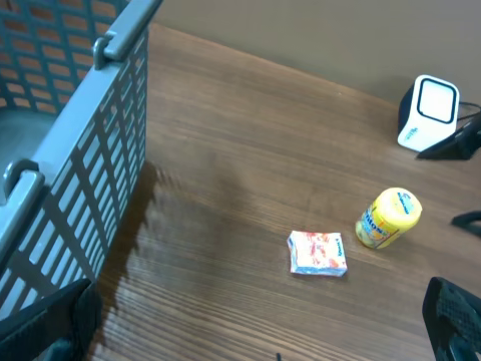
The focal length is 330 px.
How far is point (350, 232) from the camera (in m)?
0.490
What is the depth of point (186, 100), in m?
0.575
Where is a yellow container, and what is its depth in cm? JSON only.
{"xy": [392, 216], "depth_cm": 41.4}
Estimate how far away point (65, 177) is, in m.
0.206
